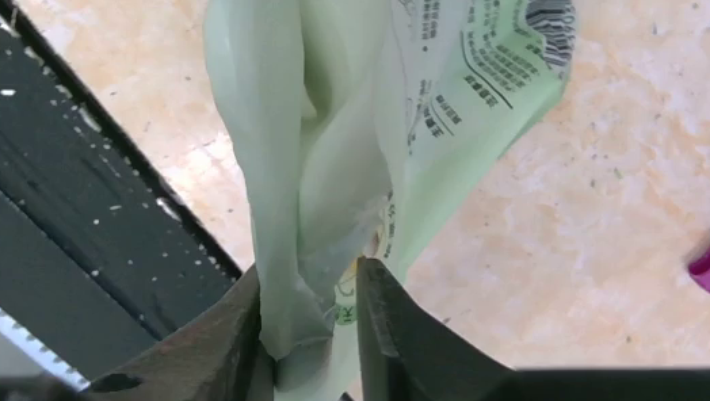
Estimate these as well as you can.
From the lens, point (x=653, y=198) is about 0.380 m away.
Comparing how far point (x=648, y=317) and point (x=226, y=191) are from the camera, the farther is point (x=648, y=317).
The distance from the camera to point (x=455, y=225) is 0.364 m.
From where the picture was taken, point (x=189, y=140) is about 0.309 m away.
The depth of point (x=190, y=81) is 0.295 m.
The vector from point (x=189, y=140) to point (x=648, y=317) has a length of 0.344 m.
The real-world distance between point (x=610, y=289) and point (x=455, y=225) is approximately 0.132 m.
